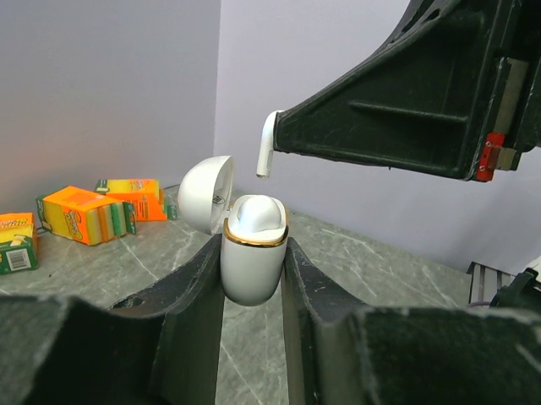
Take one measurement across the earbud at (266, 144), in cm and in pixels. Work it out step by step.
Real size ≈ 3.0 cm
Edges: (260, 177), (274, 111)
Apparent size = √((274 - 260)² + (177 - 111)²) = 67 px
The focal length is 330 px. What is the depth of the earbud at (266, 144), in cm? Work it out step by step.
Distance = focal length · real size / apparent size = 330 · 3.0 / 67 = 14.8 cm
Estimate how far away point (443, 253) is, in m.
0.71
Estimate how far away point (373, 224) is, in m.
0.78
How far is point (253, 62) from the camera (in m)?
0.81
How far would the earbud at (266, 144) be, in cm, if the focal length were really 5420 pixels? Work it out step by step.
Distance = focal length · real size / apparent size = 5420 · 3.0 / 67 = 242.7 cm
